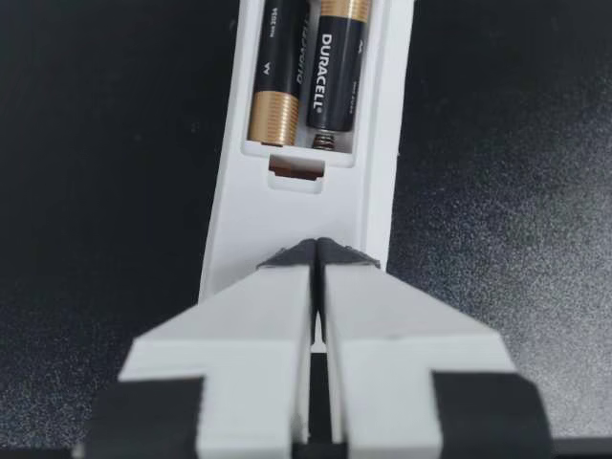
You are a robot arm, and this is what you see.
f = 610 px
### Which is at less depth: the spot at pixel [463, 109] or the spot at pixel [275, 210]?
The spot at pixel [275, 210].

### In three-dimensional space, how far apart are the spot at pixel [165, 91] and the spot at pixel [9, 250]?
6.9 cm

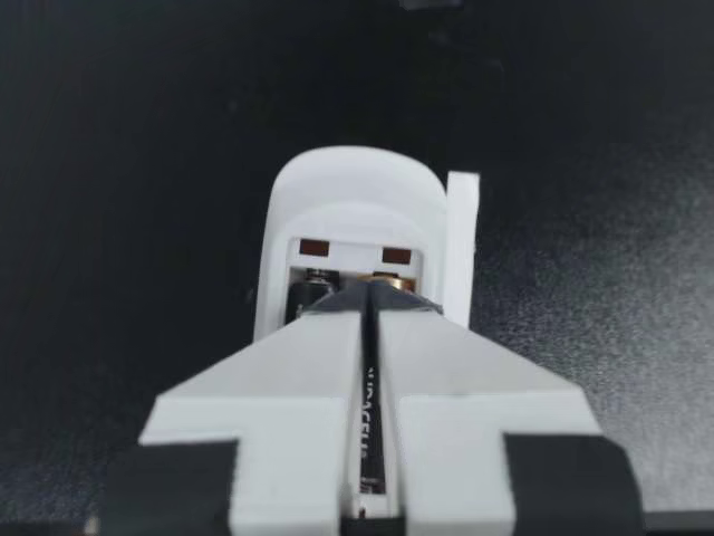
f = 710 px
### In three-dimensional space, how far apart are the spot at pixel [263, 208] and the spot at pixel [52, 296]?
6.2 cm

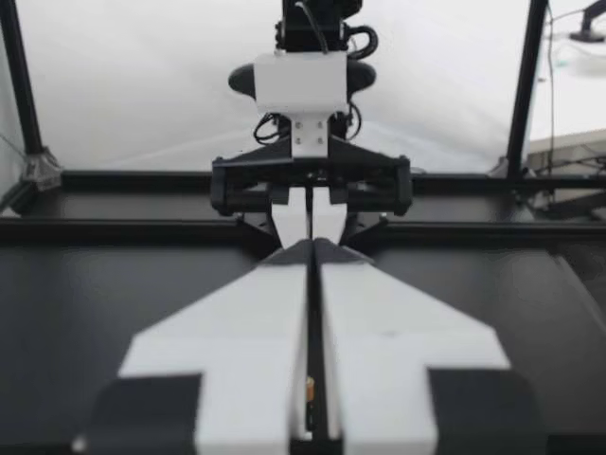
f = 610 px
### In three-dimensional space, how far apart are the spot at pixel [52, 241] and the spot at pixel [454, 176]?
58.1 cm

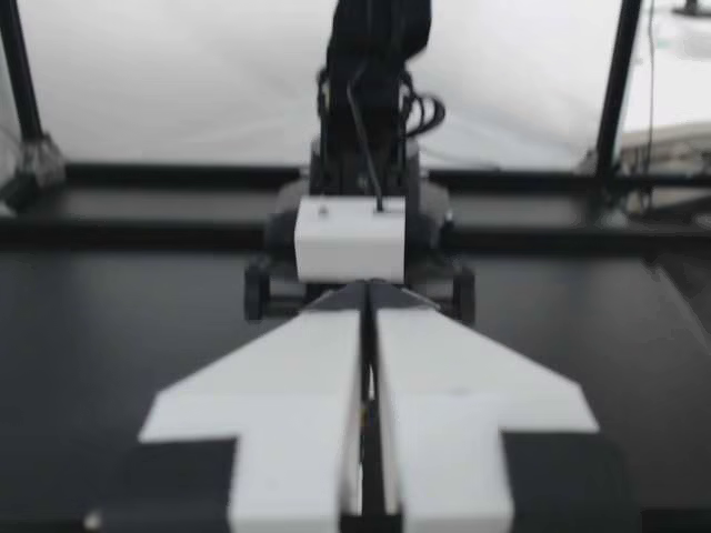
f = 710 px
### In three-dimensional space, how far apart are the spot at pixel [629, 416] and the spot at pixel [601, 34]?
54.8 cm

